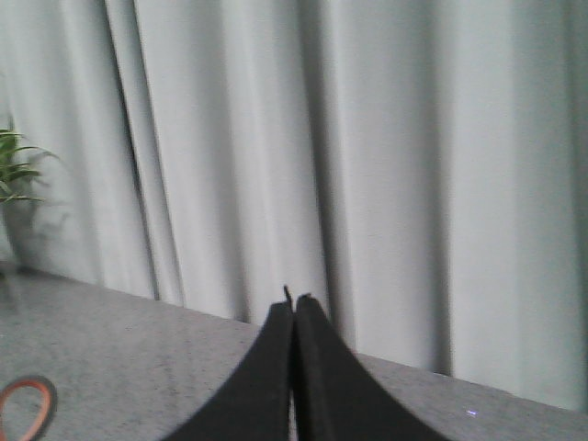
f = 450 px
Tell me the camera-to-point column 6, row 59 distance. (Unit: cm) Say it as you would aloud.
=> eighty-two centimetres
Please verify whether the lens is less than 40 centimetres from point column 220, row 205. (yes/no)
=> no
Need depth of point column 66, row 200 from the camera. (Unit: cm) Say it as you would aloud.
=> eighty-six centimetres
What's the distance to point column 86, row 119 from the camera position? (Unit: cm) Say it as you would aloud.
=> seventy-six centimetres
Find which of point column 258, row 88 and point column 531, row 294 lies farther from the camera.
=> point column 258, row 88
